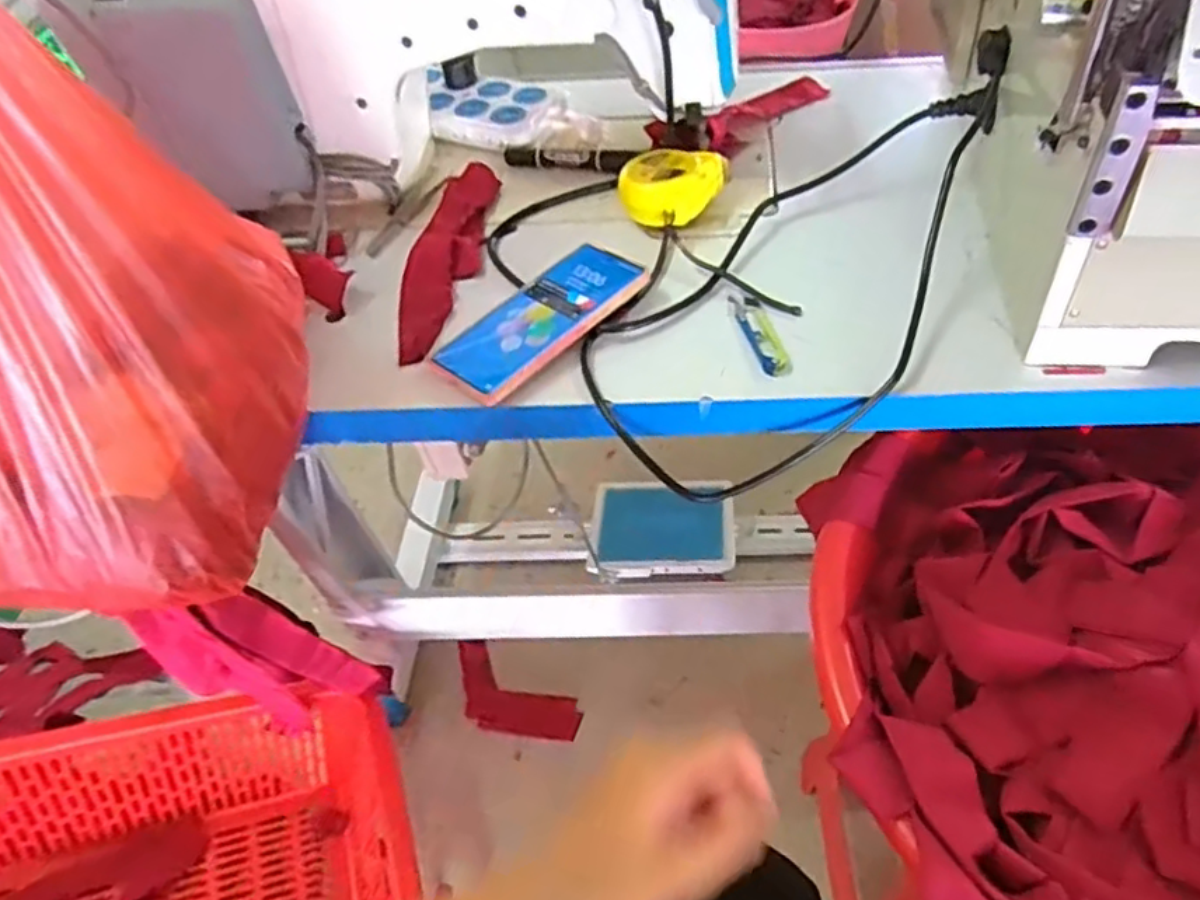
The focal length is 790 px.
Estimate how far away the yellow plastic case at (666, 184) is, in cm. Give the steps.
Edge pixels: (617, 179), (728, 179)
Actual span ≈ 9.5 cm
Apparent span = 728 - 617 = 111 px
Distance = focal length * actual span / apparent span = 790 * 9.5 / 111 = 67.6 cm
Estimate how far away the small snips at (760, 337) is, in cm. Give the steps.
Edge pixels: (740, 297), (783, 376)
Actual span ≈ 6.8 cm
Apparent span = sqrt((783 - 740)^2 + (376 - 297)^2) = 90 px
Distance = focal length * actual span / apparent span = 790 * 6.8 / 90 = 59.7 cm
